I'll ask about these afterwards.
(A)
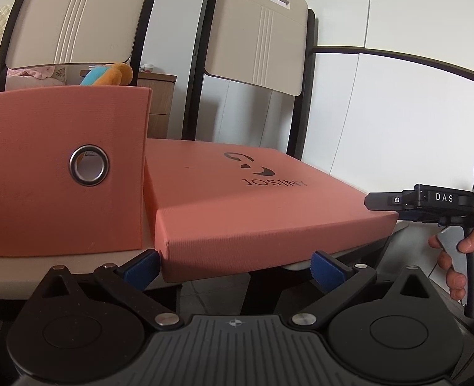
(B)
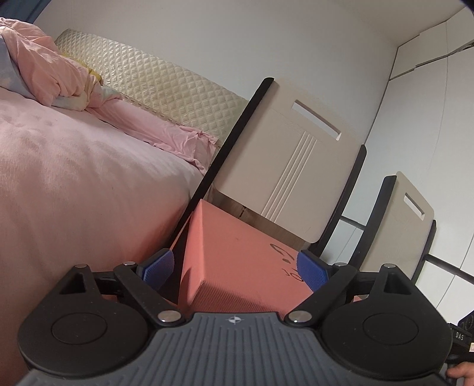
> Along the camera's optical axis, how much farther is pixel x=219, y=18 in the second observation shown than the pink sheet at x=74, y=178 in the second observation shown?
approx. 1.069 metres
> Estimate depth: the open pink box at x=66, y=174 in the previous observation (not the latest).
approx. 0.113 metres
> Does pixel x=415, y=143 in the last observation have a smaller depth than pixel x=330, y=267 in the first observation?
nope
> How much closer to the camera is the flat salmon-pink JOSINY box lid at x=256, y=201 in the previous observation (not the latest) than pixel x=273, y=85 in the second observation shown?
0.286 metres
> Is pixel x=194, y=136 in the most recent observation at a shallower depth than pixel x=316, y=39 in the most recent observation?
yep
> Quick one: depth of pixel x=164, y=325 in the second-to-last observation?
approx. 0.056 metres
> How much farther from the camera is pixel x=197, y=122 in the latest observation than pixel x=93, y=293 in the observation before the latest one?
1.097 metres
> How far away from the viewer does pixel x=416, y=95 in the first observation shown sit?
approx. 0.349 metres
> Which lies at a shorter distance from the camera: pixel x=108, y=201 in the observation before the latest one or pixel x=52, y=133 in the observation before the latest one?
pixel x=52, y=133 in the observation before the latest one
